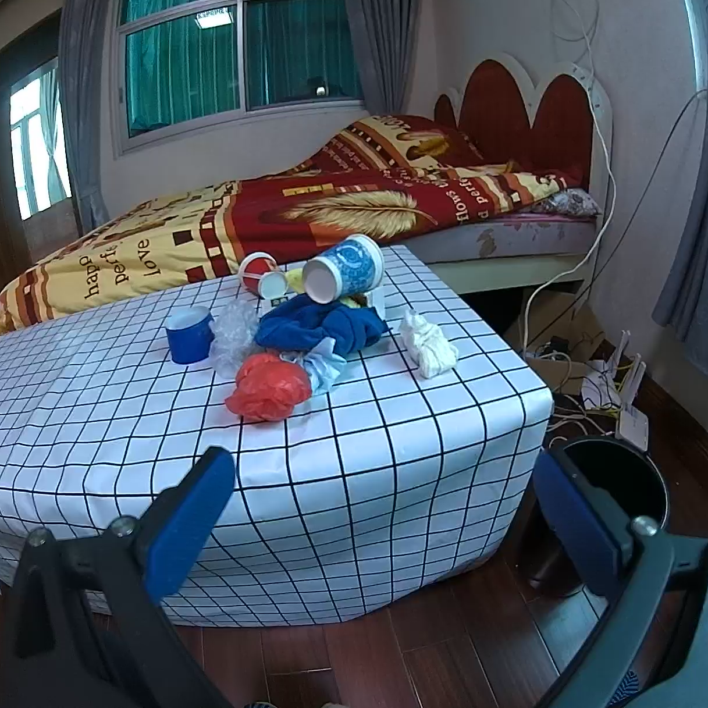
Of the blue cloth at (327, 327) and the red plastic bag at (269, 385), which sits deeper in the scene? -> The blue cloth.
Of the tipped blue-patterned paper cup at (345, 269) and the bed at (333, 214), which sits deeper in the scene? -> The bed.
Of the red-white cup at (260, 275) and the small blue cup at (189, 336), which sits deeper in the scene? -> The red-white cup.
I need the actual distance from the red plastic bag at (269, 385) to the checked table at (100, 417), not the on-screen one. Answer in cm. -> 26.0 cm.
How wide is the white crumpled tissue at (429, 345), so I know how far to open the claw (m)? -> 0.046 m.
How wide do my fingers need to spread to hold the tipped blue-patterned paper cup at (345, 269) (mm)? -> 60 mm.
